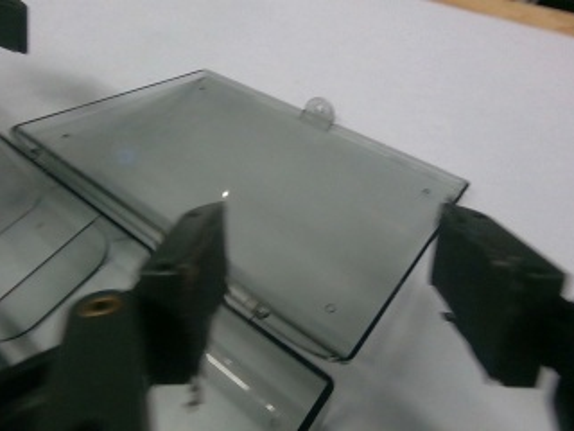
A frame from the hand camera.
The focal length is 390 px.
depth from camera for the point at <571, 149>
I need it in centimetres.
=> 20.8 cm
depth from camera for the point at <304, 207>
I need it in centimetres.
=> 19.6 cm
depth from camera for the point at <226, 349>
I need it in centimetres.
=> 15.5 cm
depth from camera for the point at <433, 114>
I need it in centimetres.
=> 23.1 cm
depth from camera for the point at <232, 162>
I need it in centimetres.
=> 21.8 cm
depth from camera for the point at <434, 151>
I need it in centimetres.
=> 21.3 cm
